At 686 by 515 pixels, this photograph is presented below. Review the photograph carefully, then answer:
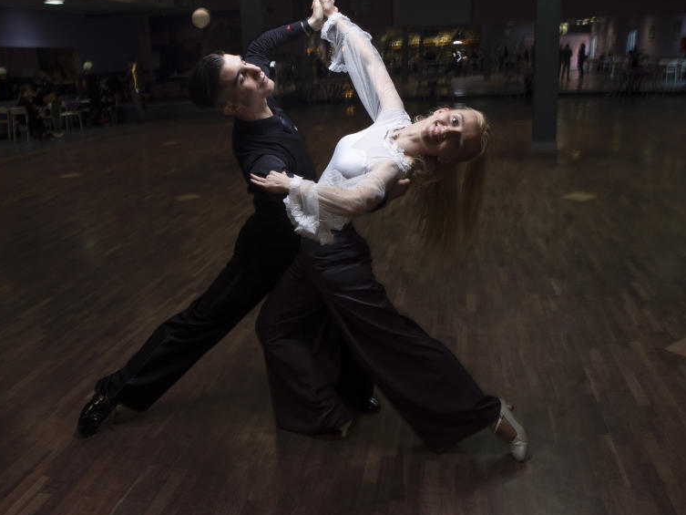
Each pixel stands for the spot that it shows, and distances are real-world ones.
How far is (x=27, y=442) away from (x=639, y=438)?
2221mm

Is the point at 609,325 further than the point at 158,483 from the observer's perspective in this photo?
Yes

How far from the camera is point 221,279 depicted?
2.17 meters

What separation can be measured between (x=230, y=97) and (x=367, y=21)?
1673 cm

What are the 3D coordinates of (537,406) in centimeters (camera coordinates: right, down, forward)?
(75, 57, 235)

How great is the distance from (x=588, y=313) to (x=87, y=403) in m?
2.40

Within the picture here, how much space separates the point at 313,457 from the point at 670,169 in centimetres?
581

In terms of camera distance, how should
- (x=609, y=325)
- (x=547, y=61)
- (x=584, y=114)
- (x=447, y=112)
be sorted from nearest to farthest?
(x=447, y=112)
(x=609, y=325)
(x=547, y=61)
(x=584, y=114)

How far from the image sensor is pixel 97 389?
237 centimetres

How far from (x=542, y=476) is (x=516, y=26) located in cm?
1690

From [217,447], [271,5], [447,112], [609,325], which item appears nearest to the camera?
[447,112]

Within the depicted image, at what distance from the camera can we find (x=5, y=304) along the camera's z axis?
3642 mm

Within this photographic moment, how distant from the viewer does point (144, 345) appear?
2313 millimetres

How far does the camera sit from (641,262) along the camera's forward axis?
3.82 metres

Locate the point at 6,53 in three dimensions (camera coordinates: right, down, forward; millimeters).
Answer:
(-7743, -4703, 13907)

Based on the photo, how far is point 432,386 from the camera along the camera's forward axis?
1923 millimetres

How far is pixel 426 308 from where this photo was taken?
3.29 meters

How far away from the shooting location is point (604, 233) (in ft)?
14.5

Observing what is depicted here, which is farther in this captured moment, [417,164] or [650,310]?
[650,310]

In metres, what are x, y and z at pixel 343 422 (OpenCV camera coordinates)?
(0.00, 0.58, 2.13)

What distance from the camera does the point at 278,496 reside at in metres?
1.93

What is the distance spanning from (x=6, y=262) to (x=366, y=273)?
3.58 metres

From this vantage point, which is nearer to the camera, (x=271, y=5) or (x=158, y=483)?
(x=158, y=483)
